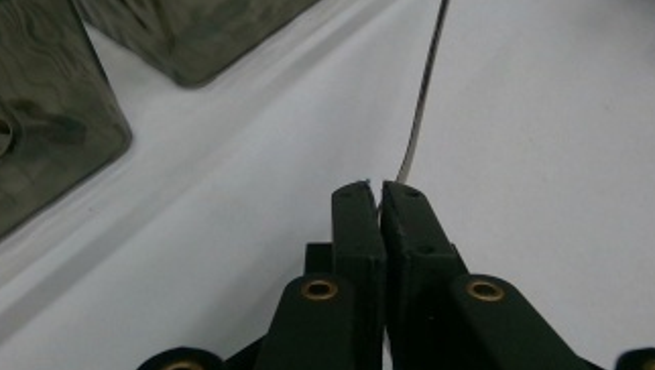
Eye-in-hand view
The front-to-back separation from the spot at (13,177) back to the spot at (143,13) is 3 centimeters.
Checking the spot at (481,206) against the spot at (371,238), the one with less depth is the spot at (371,238).
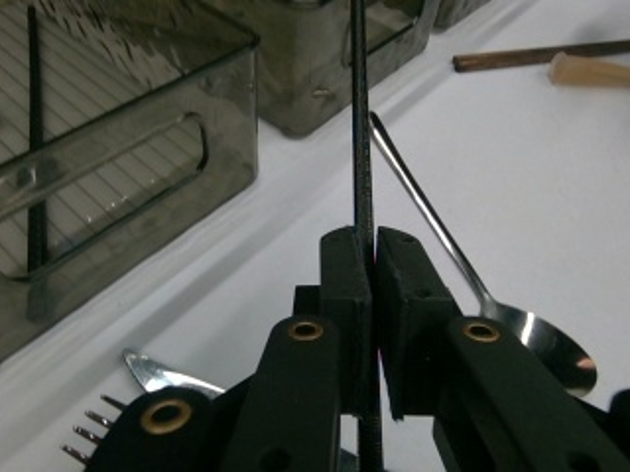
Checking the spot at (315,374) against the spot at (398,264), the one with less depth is the spot at (315,374).
